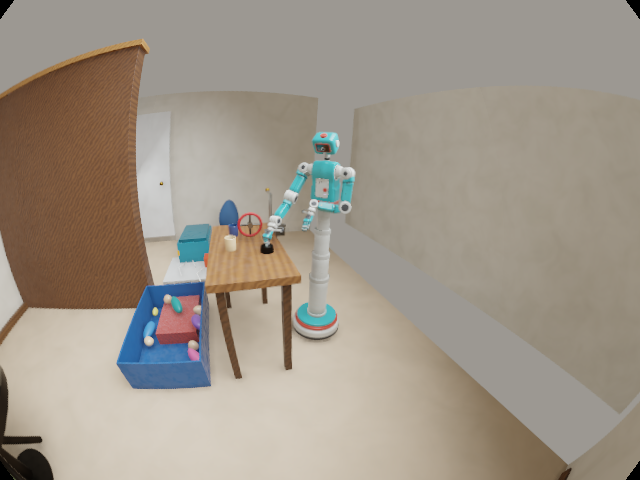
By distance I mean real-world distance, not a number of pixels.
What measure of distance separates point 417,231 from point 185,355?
319.2 cm

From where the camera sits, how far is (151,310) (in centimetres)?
179.4

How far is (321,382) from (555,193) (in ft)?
8.435

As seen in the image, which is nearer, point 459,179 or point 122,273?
point 122,273

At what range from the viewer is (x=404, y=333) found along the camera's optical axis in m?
1.934

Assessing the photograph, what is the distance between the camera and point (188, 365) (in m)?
1.142

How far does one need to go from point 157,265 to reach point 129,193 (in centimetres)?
156.7

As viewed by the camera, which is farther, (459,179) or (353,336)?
(459,179)

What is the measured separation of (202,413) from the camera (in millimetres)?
1047

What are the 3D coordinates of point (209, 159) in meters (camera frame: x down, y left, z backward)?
(-1.332, 1.828, -3.425)

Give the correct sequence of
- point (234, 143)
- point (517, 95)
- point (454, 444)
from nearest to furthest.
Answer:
point (454, 444) → point (517, 95) → point (234, 143)

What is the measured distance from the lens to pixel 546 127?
4.170 ft

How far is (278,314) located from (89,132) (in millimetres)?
2475

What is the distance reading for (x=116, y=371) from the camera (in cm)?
110.1

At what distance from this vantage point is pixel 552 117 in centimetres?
117.6

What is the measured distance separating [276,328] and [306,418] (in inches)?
35.61

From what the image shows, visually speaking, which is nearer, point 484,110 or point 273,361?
point 273,361

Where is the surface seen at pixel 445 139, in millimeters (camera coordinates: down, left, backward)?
(-1288, -1608, -2514)

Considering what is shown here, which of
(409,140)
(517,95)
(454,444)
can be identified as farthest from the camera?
(409,140)

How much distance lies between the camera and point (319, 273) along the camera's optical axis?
1736 millimetres

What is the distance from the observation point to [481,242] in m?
2.222

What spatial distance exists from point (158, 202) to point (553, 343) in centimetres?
557.7

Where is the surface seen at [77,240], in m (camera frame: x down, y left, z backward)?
(0.005, 2.318, -1.375)
